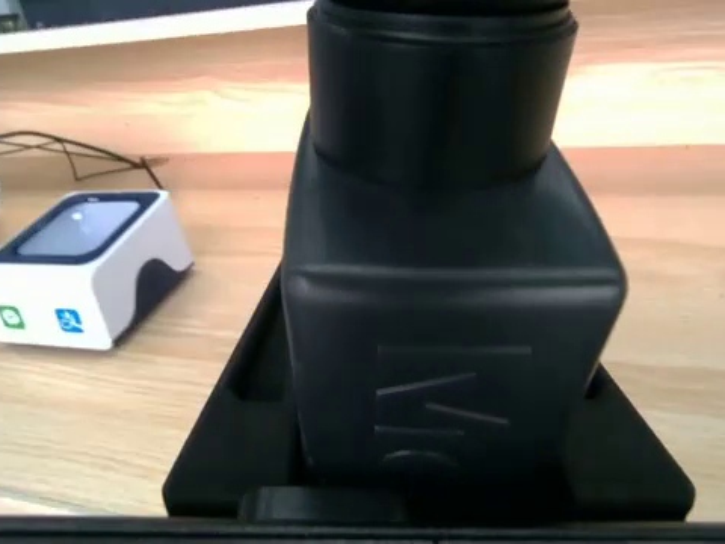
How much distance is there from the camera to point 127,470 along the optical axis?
24.1 cm

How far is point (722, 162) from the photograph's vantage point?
0.466m

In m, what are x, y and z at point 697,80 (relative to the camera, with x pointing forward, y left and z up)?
(0.468, -0.319, 0.182)

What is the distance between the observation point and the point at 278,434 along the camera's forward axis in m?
0.073

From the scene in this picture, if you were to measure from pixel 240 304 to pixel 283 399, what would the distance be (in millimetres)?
284

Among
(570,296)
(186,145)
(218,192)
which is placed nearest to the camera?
(570,296)

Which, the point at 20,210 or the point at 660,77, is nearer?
the point at 660,77

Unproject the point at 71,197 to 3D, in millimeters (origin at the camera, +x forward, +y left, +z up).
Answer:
(391, 231, 59)

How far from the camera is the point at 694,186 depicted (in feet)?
1.429

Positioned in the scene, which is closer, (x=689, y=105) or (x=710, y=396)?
(x=710, y=396)

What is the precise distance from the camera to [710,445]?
0.729 feet

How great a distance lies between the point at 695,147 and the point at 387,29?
0.560 meters

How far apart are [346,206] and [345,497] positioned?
37mm

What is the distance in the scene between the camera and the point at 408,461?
0.229 ft

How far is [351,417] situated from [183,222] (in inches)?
18.44

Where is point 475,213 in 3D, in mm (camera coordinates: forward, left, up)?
(60, -14, 7)

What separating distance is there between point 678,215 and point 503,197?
410 mm

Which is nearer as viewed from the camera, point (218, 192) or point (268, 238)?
point (268, 238)

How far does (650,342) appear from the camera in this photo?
0.280 meters

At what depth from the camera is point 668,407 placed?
0.792ft

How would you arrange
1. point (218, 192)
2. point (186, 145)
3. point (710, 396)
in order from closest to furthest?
point (710, 396)
point (218, 192)
point (186, 145)

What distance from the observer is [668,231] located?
0.376 meters

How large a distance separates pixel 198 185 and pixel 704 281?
50.8 cm
